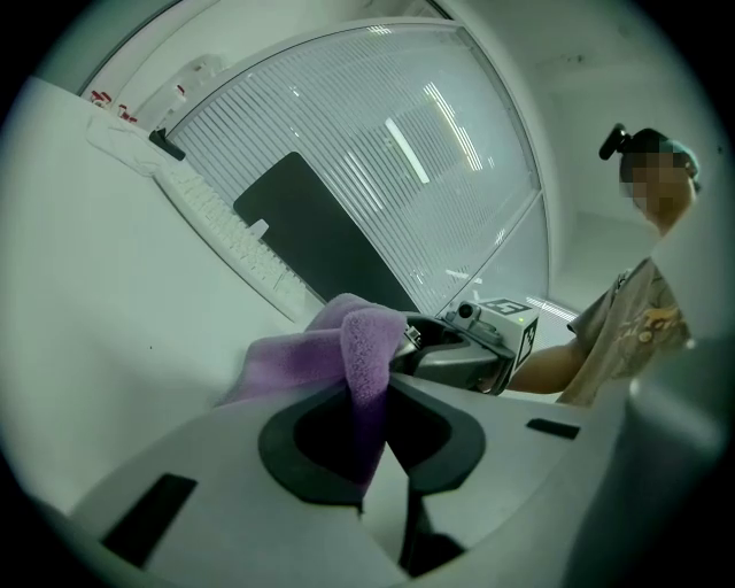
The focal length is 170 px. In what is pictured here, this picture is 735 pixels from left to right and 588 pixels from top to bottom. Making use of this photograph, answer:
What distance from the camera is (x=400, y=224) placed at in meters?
0.616

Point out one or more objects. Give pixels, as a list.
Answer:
- purple cloth (333, 361)

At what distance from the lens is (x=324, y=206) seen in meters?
0.465

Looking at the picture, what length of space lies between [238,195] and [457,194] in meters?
0.830

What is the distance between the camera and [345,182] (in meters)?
0.499

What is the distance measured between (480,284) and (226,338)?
1092mm

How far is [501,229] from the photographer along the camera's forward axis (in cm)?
82.9

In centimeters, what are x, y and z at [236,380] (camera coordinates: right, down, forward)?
(-11.2, 7.7, 11.9)

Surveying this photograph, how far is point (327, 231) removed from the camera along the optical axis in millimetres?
495

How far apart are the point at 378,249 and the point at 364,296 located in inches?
7.04

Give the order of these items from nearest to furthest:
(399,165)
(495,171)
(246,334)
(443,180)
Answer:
(246,334), (399,165), (443,180), (495,171)

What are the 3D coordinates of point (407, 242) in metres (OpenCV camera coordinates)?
(0.157, -0.190, 0.651)

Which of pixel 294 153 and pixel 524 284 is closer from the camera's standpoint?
pixel 294 153

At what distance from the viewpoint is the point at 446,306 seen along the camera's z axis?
0.835 m

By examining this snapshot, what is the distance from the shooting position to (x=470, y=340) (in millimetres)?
157

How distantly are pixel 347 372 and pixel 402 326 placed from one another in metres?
0.044

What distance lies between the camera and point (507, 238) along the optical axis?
843 millimetres

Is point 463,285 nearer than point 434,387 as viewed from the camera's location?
No
